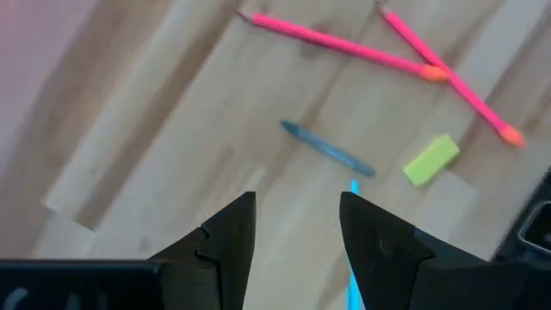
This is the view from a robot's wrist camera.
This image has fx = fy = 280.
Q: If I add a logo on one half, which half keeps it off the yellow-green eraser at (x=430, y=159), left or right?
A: left
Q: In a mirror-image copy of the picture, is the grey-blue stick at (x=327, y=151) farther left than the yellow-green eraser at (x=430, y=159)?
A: no
